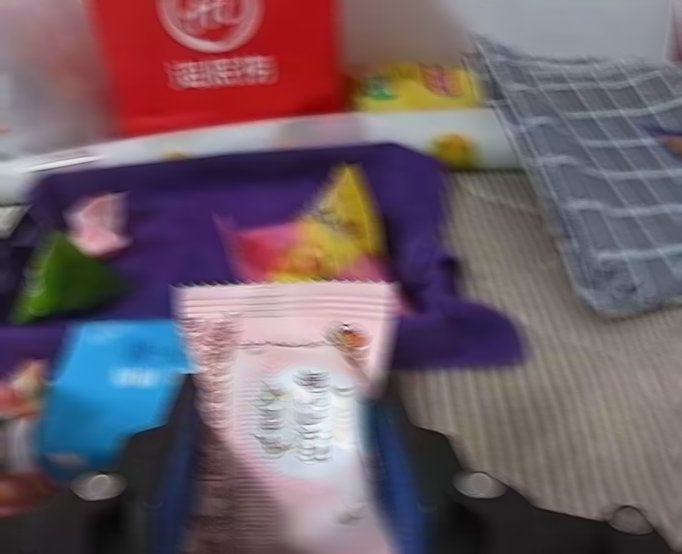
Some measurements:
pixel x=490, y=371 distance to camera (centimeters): 30
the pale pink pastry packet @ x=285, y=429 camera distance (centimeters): 11
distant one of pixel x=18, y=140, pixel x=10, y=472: pixel x=18, y=140
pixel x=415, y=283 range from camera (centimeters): 31
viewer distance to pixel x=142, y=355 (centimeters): 24
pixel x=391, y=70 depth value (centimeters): 52
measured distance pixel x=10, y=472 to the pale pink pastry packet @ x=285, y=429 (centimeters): 18
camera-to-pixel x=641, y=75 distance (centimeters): 46
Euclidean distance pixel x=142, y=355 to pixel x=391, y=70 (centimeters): 41
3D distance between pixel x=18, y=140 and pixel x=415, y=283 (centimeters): 41
